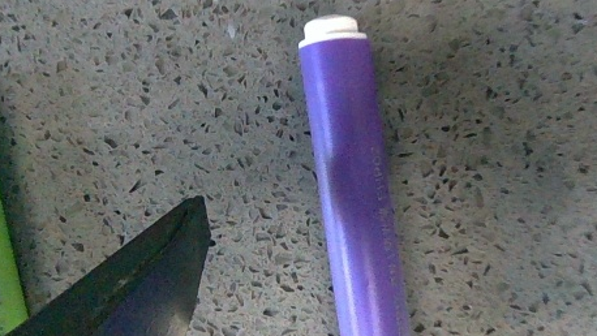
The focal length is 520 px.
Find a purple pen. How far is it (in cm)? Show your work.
Position in the image: (335, 56)
Endpoints: (323, 222), (393, 212)
Size in the image = sqrt((393 - 323)^2 + (222 - 212)^2) = 71 px
Physical size: about 1.5 cm
Distance = focal length * physical size / size in the image = 520 * 1.5 / 71 = 11.0 cm
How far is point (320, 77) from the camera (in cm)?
10.8
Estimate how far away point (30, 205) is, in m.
0.126
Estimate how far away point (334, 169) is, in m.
0.109
